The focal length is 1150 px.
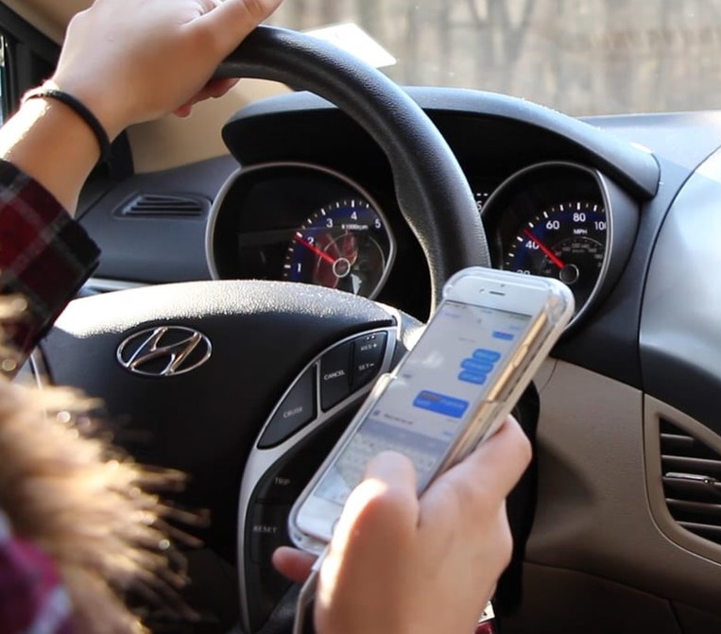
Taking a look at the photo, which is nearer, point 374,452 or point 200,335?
point 374,452

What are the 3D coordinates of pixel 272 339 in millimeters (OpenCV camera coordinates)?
(-77, 20, 1011)

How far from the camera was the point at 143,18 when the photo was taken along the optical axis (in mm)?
882

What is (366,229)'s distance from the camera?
5.29 ft

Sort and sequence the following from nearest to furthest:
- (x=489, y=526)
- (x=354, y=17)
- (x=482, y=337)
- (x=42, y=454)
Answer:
(x=42, y=454) < (x=489, y=526) < (x=482, y=337) < (x=354, y=17)

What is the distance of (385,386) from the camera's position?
2.52 feet

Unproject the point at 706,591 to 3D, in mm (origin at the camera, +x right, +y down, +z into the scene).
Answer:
(373, 296, 1246)

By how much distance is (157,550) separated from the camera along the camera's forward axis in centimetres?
90

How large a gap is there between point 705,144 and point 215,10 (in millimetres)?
767

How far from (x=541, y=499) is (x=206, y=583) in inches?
18.8

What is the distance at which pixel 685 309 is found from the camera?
123cm

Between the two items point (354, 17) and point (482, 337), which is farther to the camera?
point (354, 17)

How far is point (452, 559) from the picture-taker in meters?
0.59

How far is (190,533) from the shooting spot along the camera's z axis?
0.98 meters

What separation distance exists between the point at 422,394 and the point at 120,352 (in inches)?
14.9

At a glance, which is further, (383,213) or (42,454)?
(383,213)

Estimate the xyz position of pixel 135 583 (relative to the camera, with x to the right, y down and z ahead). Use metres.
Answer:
(-0.10, 0.12, 0.51)

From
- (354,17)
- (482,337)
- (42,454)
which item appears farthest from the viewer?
(354,17)

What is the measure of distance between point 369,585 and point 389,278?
979mm

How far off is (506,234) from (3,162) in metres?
0.82

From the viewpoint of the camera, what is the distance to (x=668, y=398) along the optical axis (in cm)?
122

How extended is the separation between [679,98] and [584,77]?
14 centimetres

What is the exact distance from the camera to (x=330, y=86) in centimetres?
95
